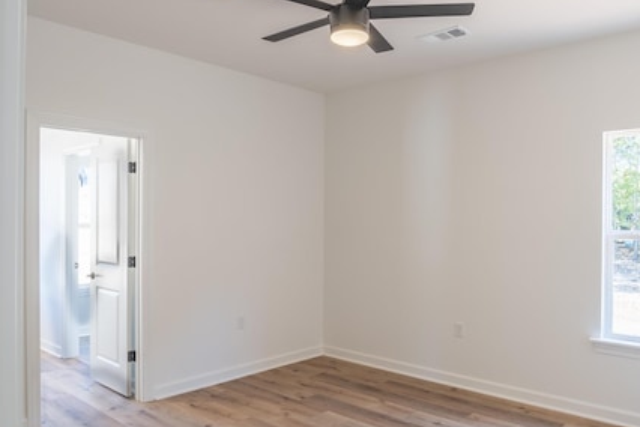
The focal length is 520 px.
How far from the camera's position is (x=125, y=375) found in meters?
4.17

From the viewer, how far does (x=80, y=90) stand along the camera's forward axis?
377 centimetres

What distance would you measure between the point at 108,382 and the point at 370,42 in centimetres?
345

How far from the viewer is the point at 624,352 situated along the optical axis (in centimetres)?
351

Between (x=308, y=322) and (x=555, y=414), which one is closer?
(x=555, y=414)

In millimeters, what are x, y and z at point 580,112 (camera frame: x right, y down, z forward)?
(1913, -740, 3754)

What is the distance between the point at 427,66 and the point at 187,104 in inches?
80.9

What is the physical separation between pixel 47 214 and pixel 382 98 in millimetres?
3801

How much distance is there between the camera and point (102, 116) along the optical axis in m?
3.87

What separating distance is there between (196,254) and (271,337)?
1.18 m

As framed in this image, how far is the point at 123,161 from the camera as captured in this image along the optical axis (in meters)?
4.27

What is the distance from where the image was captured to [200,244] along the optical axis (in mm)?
4450

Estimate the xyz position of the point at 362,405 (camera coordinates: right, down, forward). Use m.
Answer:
(0.34, 1.49, 3.95)

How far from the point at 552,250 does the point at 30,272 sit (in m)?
3.71

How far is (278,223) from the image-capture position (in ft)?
16.7

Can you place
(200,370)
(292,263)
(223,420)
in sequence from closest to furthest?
(223,420) < (200,370) < (292,263)

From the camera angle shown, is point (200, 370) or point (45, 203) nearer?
point (200, 370)

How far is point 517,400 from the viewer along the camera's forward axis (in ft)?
13.0

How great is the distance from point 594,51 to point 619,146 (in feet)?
2.31

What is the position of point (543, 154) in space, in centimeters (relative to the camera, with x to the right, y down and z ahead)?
(172, -45, 393)

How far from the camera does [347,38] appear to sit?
8.67ft

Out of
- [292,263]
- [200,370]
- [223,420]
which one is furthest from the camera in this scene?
[292,263]
